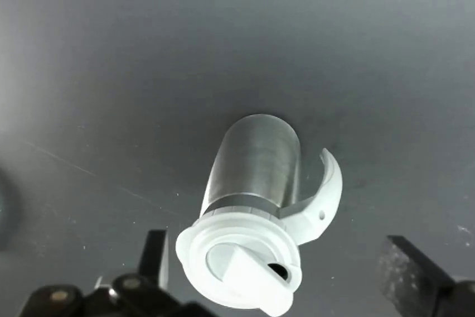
the white lid at 237,240 width, estimated (m): 0.10
viewer distance to the white lid at 237,240 (m): 0.29
